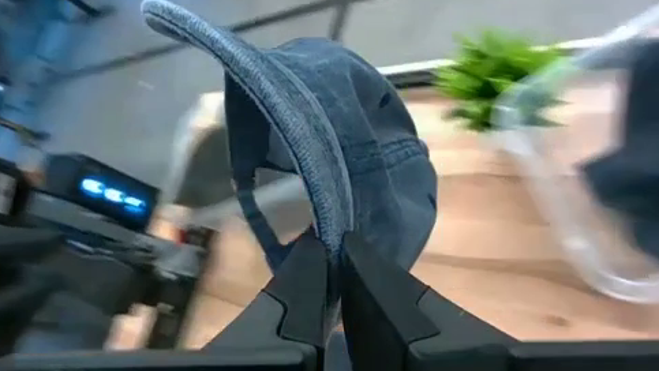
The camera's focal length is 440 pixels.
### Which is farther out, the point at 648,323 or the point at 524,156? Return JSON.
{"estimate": "point at 524,156"}

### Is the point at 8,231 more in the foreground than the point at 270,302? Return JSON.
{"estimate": false}

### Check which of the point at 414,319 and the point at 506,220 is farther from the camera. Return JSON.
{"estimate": "point at 506,220"}

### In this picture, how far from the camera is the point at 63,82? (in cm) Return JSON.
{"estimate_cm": 422.6}

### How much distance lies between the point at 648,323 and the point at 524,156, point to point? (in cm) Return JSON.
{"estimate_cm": 19.8}

